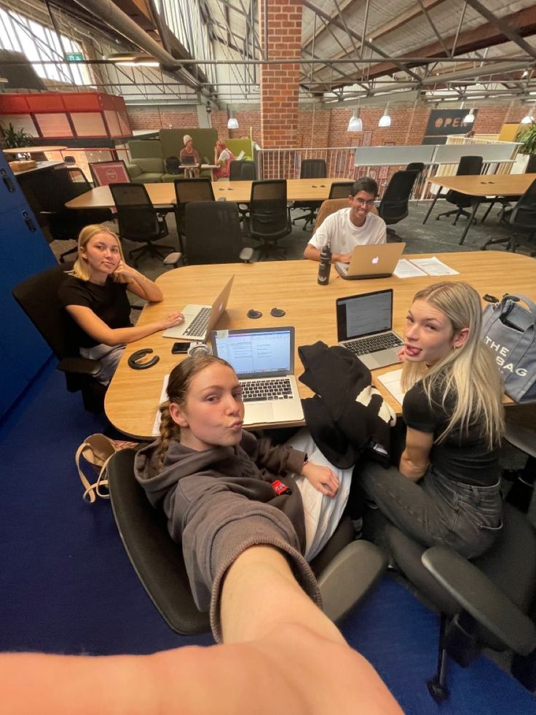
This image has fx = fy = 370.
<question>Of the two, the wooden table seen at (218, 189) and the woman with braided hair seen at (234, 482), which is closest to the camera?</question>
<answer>Going with the woman with braided hair.</answer>
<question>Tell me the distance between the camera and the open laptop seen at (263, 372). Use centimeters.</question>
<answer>About 140 centimetres from the camera.</answer>
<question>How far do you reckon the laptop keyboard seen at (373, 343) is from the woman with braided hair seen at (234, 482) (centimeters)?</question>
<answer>Estimated: 89 centimetres.</answer>
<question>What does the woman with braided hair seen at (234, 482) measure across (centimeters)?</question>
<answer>Just about 45 centimetres.</answer>
